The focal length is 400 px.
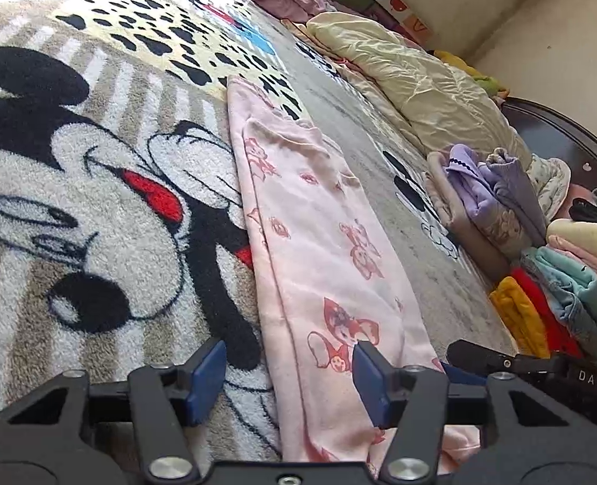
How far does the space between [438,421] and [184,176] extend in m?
0.184

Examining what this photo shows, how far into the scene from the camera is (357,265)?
0.254 m

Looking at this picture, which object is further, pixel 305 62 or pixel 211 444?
pixel 305 62

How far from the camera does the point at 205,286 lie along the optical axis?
0.557 ft

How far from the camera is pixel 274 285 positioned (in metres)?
0.192

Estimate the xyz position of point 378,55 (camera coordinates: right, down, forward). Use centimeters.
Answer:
(22.7, -53.2, 104.0)

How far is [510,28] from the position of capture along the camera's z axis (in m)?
1.699

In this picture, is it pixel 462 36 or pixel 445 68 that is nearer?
pixel 445 68

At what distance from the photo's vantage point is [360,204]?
0.350m

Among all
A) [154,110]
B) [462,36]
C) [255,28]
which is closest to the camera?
[154,110]

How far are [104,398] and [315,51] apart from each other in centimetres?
115.1

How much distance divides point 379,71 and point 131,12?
82.5 cm

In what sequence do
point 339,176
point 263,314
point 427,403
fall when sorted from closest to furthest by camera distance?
1. point 427,403
2. point 263,314
3. point 339,176

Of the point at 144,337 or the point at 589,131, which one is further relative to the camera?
the point at 589,131

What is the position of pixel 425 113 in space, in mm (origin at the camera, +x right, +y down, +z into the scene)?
(333, -340, 981)

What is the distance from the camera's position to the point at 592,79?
4.205ft

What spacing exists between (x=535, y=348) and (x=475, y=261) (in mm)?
183

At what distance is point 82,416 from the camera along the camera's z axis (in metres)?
0.068

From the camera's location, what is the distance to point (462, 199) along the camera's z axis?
620mm

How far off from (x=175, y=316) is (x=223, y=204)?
90 millimetres

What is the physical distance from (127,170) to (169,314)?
0.081 m

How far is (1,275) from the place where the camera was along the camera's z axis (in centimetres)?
10.4

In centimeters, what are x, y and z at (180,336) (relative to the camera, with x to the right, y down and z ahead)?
(-4.4, 3.5, 14.2)
